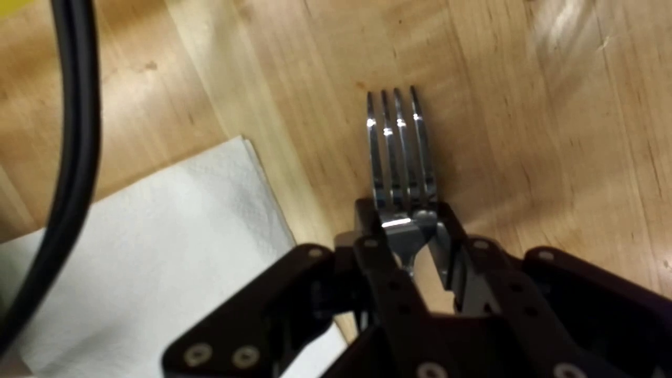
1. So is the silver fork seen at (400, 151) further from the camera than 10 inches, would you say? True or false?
False.
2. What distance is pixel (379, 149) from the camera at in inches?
6 inches.
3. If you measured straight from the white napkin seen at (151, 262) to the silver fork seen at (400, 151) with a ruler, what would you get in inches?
5 inches.
